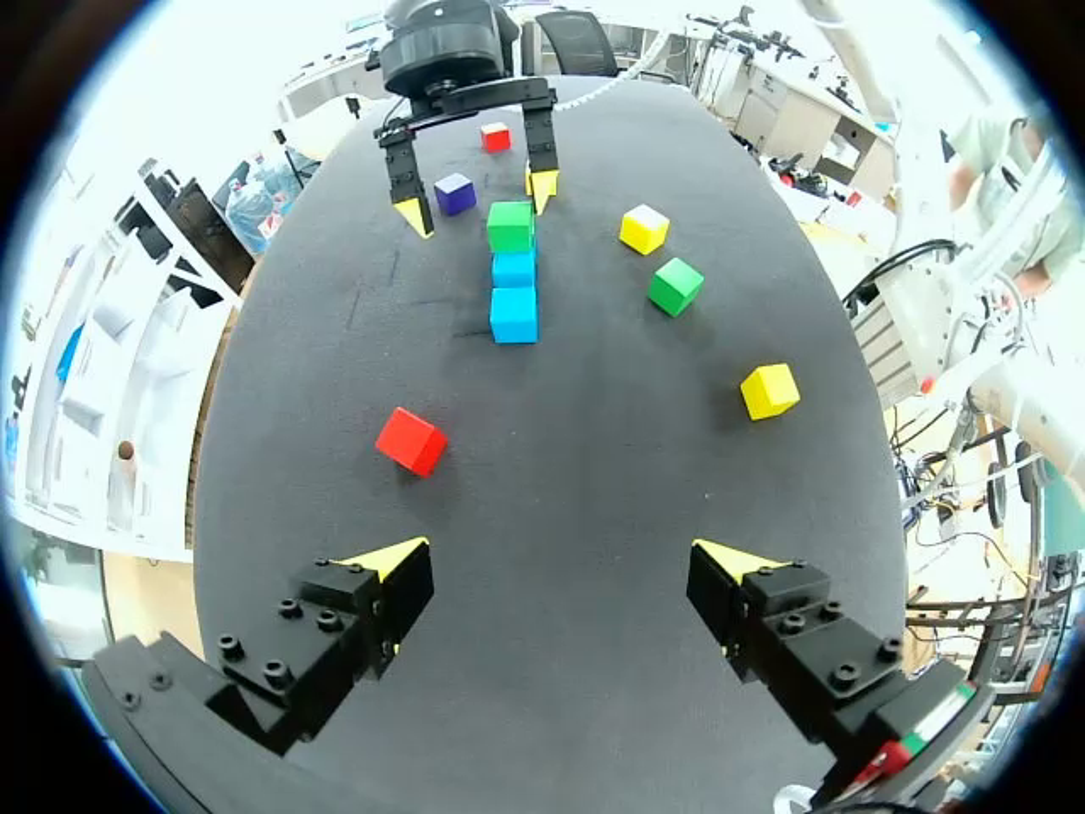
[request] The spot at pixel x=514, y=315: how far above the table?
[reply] 0.029 m
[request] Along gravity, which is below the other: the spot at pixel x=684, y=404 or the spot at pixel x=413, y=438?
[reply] the spot at pixel x=684, y=404
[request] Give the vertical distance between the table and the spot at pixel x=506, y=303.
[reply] 0.029 m
